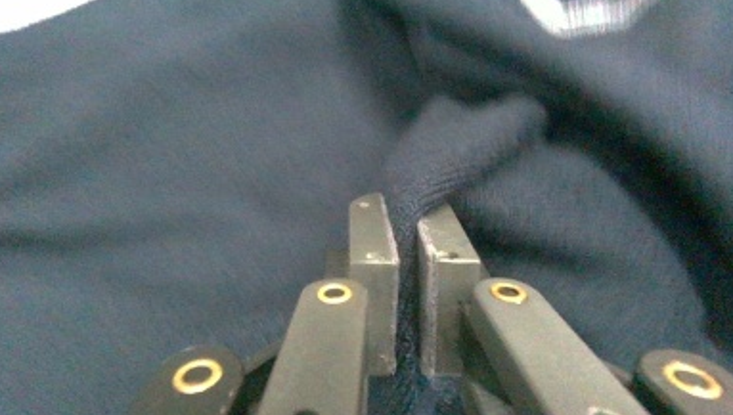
Prompt: In this image, is the sweater located at [450, 155] over 10 cm away from the camera?
Response: Yep

Prompt: How much is the distance from the spot at pixel [245, 375] to the sweater located at [450, 155], in centimeters?
Response: 8.0 cm

Prompt: Let me check the distance from the spot at pixel [596, 251] to the spot at pixel [134, 115]. Measure in centimeters.
Response: 19.0 cm

Prompt: Quick one: depth of the spot at pixel [134, 115], in centimeters?
Response: 18.4 cm

Prompt: How far away does the spot at pixel [561, 104] sit from the point where this was shot, in centimeters?
Response: 14.4 cm

Prompt: Judging from the image, how far is the spot at pixel [714, 293] from the spot at pixel [408, 44], in centimeters?
Response: 14.1 cm

